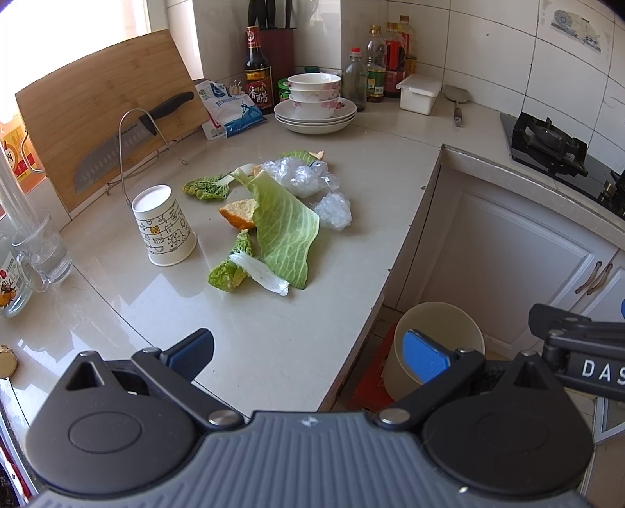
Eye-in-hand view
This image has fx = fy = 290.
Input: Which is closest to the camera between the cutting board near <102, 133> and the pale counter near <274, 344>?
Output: The pale counter
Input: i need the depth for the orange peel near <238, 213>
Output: 14.1 inches
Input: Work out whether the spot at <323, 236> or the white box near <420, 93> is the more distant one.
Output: The white box near <420, 93>
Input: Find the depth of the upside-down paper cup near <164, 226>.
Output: 12.2 inches
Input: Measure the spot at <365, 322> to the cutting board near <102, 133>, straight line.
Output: 20.1 inches
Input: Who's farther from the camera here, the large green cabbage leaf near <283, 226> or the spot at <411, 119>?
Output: The spot at <411, 119>
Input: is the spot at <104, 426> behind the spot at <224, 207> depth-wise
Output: No
